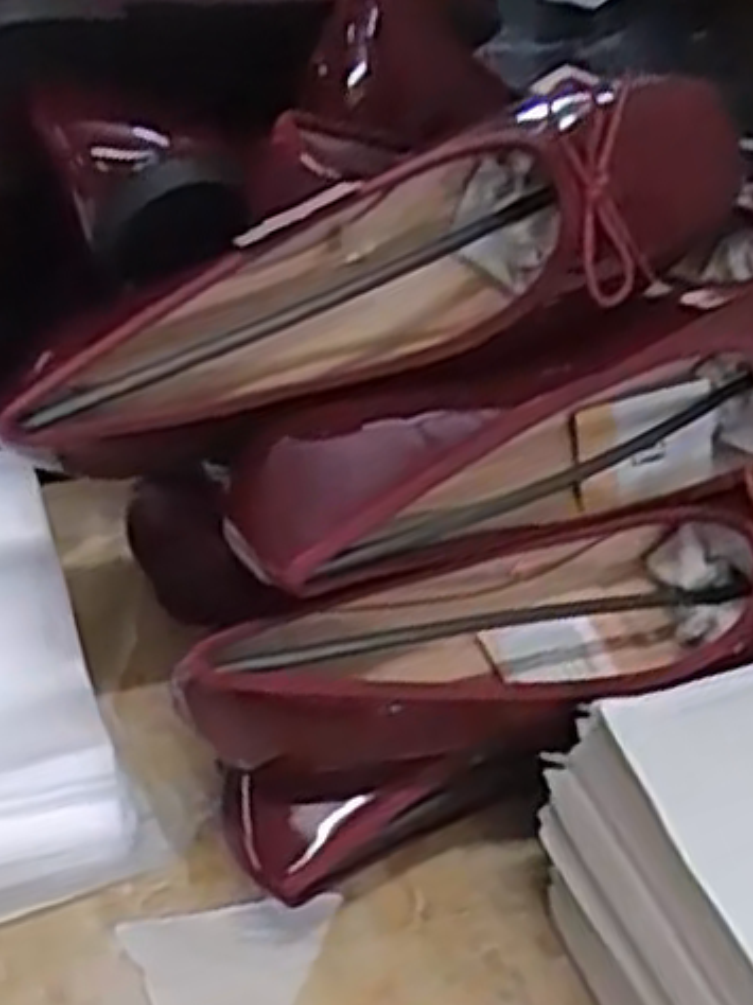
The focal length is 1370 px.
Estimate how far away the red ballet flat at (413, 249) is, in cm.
45.0
